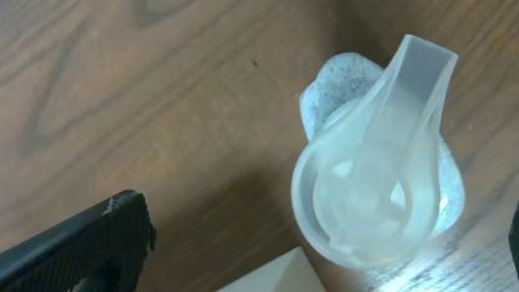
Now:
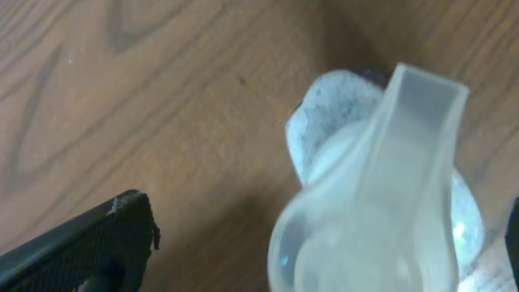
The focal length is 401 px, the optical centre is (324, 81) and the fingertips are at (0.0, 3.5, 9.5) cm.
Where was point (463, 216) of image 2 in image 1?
[447, 186]
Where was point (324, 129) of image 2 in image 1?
[334, 101]
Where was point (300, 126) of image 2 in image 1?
[313, 97]
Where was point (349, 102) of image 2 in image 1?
[358, 80]
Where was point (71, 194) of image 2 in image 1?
[87, 157]
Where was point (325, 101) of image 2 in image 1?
[336, 77]
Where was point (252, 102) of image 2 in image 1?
[263, 84]
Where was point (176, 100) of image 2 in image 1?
[192, 76]
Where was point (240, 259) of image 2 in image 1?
[241, 228]
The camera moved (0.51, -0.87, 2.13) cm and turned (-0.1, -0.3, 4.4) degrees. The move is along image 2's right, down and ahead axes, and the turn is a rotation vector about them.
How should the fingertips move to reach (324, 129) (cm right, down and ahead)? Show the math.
Same point in image 1: (334, 101)
Lens distortion: small
With the camera's turn undone = (334, 101) rotated by (0.1, 0.3, -4.4) degrees = (338, 99)
Parallax in y = 99 − 129 = -30 px
Pixels from centre = 99 − 81 = 18 px
Depth = (focal length × move down − pixels from centre × move ahead) / parallax = (401 × (-0.87) − 18 × 2.13) / (-30) = (-348.87 − 38.34) / (-30) = -387.21 / (-30) = 12.9 cm
Right of the camera = (x − centre x) × depth / focal length = (324 − 324) × 12.9 / 401 = 0.0 cm
Down from the camera = (y − centre y) × depth / focal length = (129 − 81) × 12.9 / 401 = 1.5 cm
Offset = (right, down, depth) − fingertips = (0.0, 1.5, 12.9) − (0.0, 3.5, 9.5) = (0.0, -2.0, 3.4) cm
If I closed now, would that point be between the fingertips? no
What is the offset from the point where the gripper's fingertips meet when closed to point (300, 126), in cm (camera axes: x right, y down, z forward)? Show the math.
Same point in image 1: (313, 97)
Lens distortion: small
With the camera's turn undone = (313, 97) rotated by (0.1, 0.3, -4.4) degrees = (316, 97)
Parallax in y = 97 − 126 = -29 px
Pixels from centre = 97 − 81 = 16 px
Depth = (focal length × move down − pixels from centre × move ahead) / parallax = (401 × (-0.87) − 16 × 2.13) / (-29) = (-348.87 − 34.08) / (-29) = -382.95 / (-29) = 13.2 cm
Right of the camera = (x − centre x) × depth / focal length = (300 − 324) × 13.2 / 401 = -0.8 cm
Down from the camera = (y − centre y) × depth / focal length = (126 − 81) × 13.2 / 401 = 1.5 cm
Offset = (right, down, depth) − fingertips = (-0.8, 1.5, 13.2) − (0.0, 3.5, 9.5) = (-0.8, -2.0, 3.7) cm
If I closed now, would that point be between the fingertips? no
